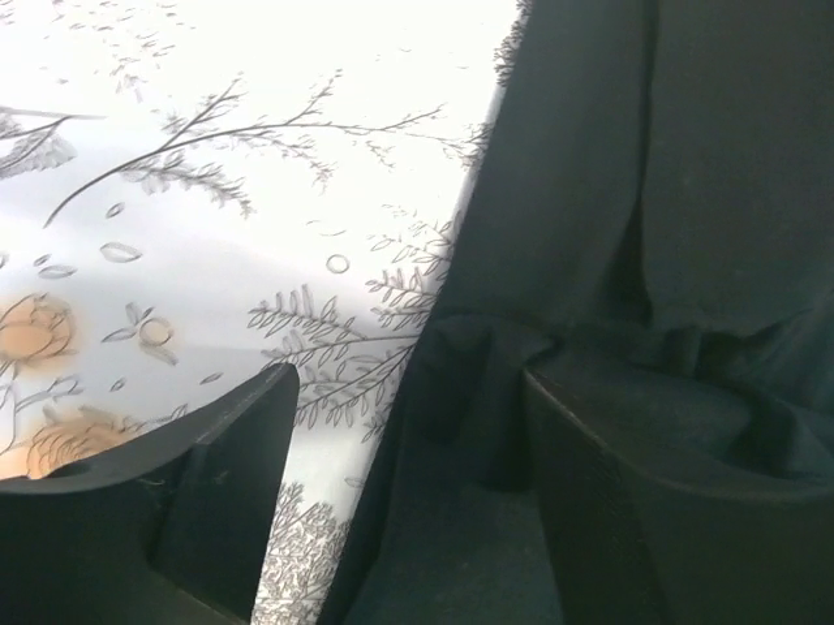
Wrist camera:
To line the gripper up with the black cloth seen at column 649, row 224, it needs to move 8 centimetres to the right.
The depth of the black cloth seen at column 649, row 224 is 17 centimetres.
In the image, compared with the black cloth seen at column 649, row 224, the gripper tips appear lower.
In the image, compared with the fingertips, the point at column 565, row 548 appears lower.
